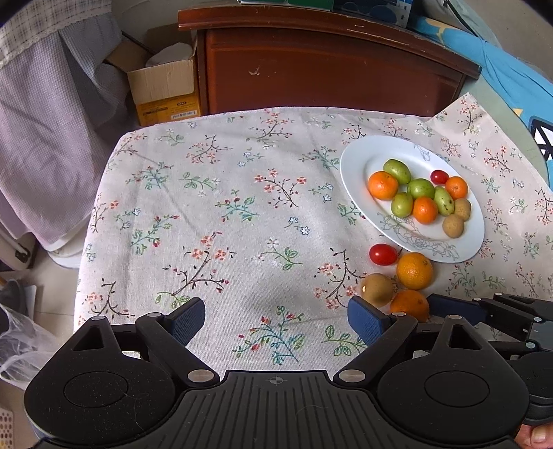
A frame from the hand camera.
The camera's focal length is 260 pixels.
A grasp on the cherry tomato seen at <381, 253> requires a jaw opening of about 2 centimeters.
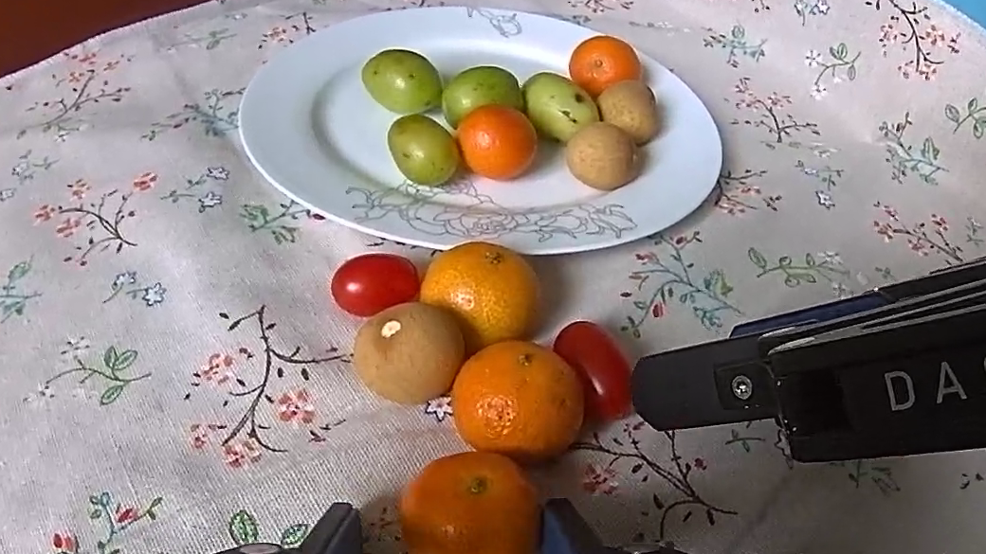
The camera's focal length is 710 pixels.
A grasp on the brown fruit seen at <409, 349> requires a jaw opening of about 3 centimeters.
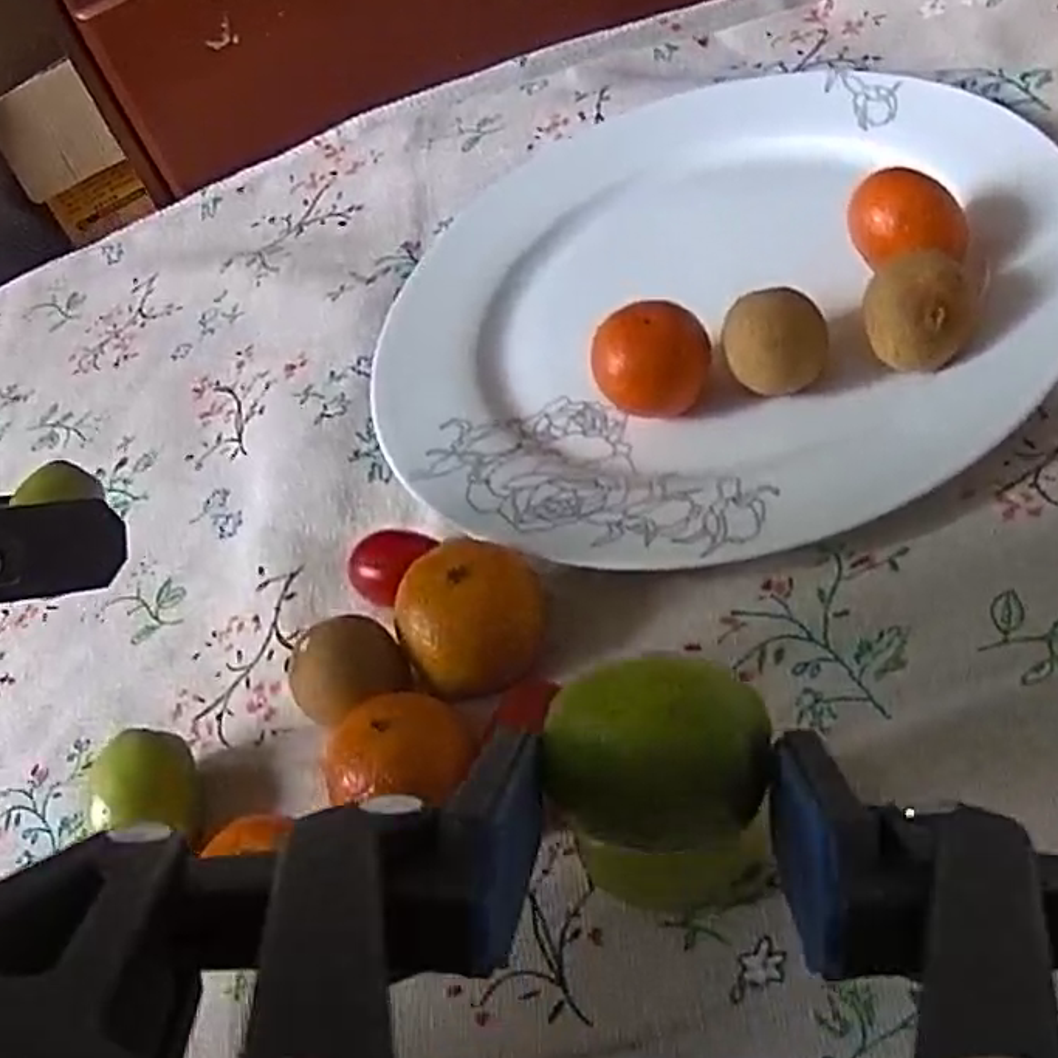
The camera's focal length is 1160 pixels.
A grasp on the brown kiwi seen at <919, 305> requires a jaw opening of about 3 centimeters.
